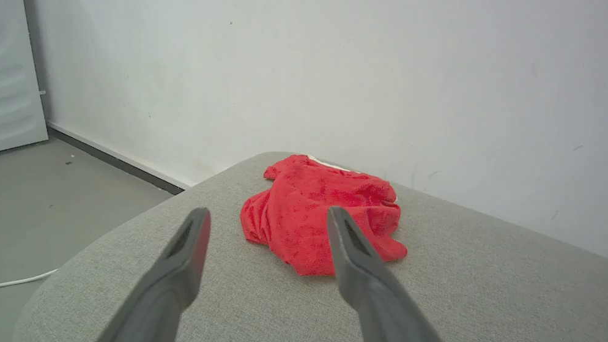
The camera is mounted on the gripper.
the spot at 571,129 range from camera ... 54 centimetres
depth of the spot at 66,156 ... 115 centimetres
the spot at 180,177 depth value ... 100 centimetres
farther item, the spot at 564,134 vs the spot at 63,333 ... the spot at 564,134
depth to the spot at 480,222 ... 44 centimetres
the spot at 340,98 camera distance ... 68 centimetres
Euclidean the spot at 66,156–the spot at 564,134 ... 155 centimetres
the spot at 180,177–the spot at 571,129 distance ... 100 centimetres
